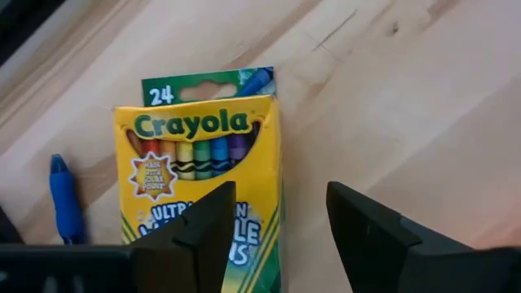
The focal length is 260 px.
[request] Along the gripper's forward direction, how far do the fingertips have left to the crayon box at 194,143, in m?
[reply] Around 0.012 meters
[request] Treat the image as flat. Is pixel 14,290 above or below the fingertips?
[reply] Below
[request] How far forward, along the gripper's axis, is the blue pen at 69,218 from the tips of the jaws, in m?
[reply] Around 0.023 meters
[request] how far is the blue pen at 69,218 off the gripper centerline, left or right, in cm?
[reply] 11.4 centimeters left
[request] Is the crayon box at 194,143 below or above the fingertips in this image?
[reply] Above
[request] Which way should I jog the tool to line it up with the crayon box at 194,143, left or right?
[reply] Left
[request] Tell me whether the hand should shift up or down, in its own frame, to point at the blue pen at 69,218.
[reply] Down
